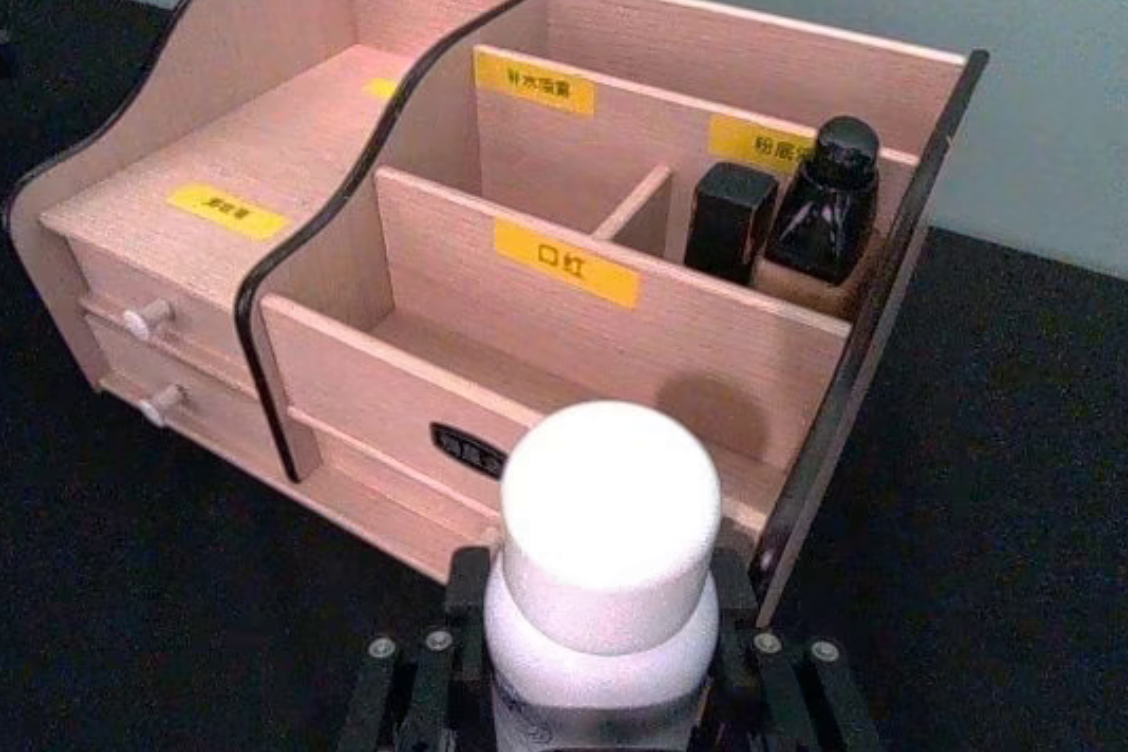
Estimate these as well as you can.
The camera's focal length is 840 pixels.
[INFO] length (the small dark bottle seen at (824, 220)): 4.2 cm.
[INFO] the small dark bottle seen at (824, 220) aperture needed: 2.3 cm.
